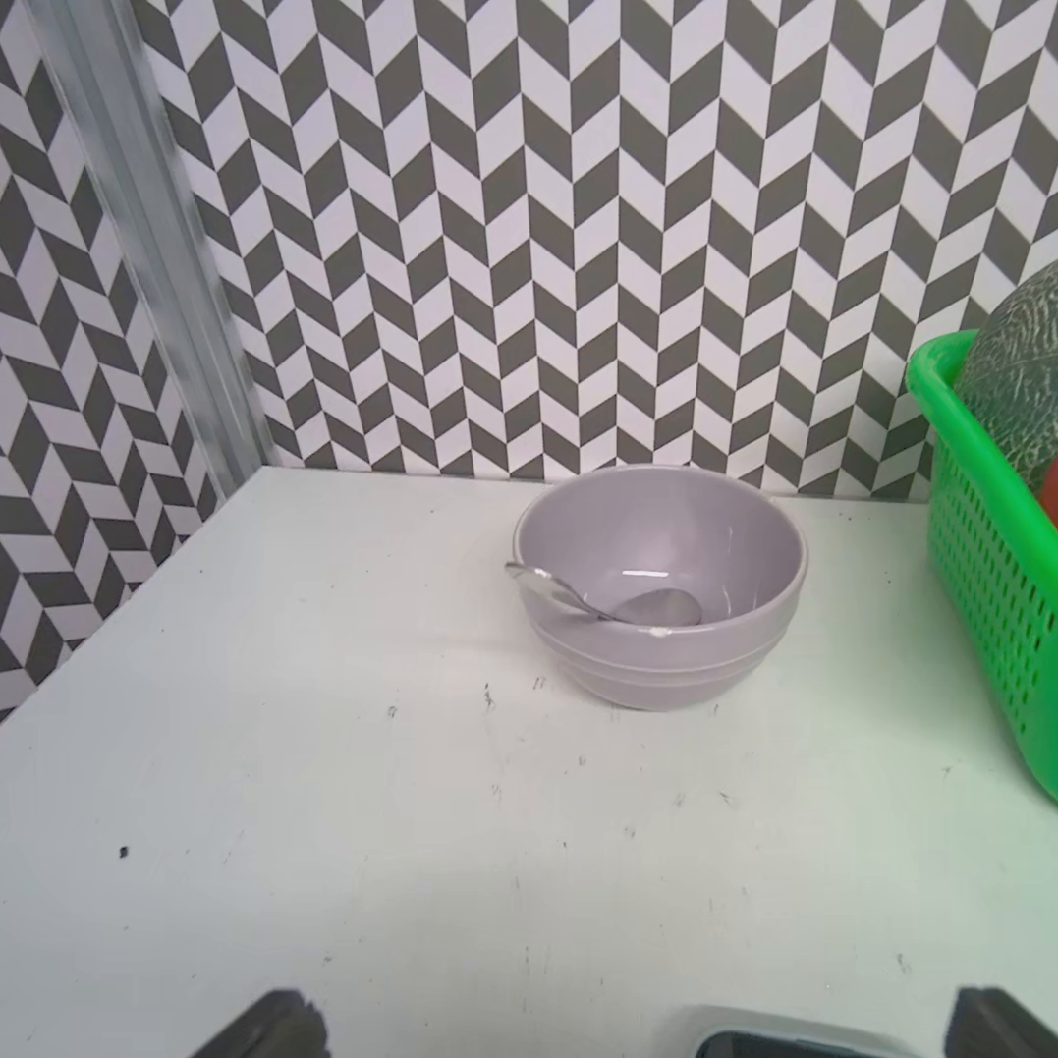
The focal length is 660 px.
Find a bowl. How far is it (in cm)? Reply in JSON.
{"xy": [659, 663], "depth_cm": 25.0}
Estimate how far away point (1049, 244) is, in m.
0.35
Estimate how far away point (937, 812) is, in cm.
24.5
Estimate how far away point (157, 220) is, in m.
0.37
